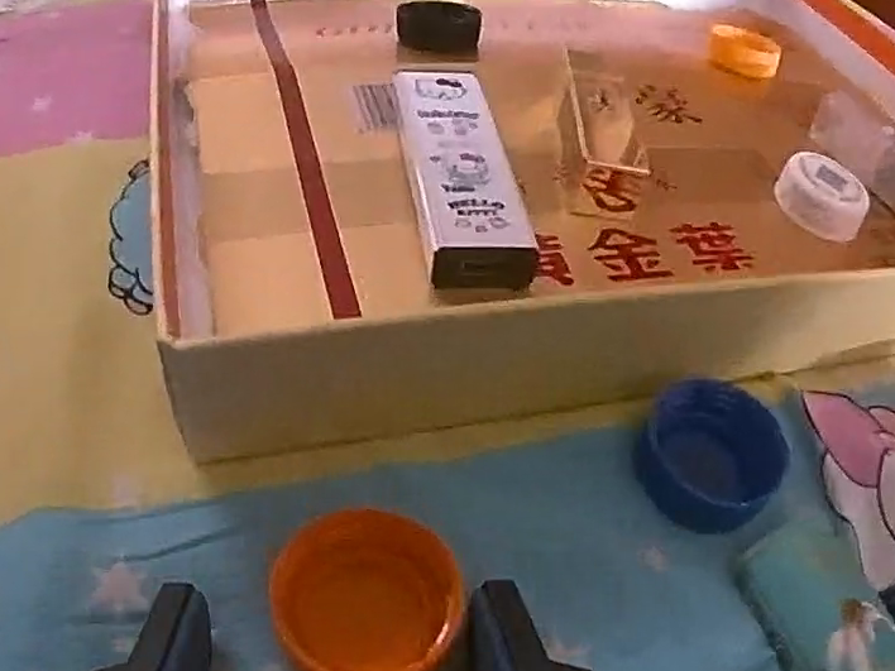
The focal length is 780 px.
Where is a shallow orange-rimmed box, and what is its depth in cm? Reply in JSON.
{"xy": [285, 344], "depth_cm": 12.4}
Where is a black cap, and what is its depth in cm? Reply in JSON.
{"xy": [431, 24], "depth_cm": 24.3}
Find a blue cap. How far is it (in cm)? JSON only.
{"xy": [713, 446], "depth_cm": 14.3}
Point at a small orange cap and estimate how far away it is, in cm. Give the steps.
Pixel: (362, 589)
Edges: (272, 617), (463, 589)
Size in the image = √((463 - 272)² + (617 - 589)²) = 193 px
True size ≈ 3.0 cm
Distance from the camera = focal length × true size / size in the image = 780 × 3.0 / 193 = 12.1 cm
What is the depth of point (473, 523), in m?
0.139
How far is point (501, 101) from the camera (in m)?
0.227
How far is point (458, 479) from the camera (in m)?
0.144
